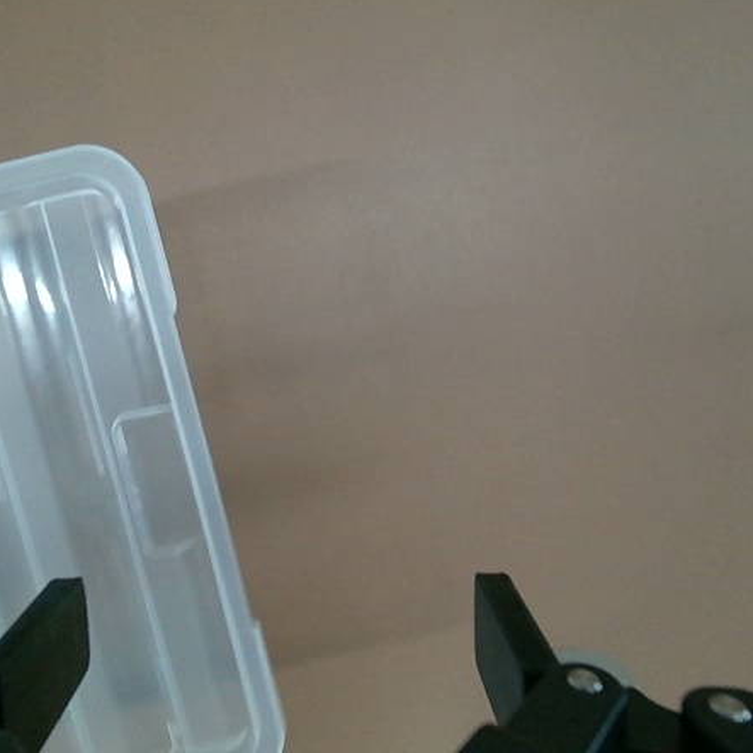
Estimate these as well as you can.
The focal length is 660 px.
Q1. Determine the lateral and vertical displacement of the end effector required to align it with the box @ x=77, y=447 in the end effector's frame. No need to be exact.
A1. 0.18 metres to the left and 0.06 metres down

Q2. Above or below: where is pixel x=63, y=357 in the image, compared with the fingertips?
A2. above

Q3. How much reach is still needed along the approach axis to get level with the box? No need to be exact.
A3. ~0.34 metres

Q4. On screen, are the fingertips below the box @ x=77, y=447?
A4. yes

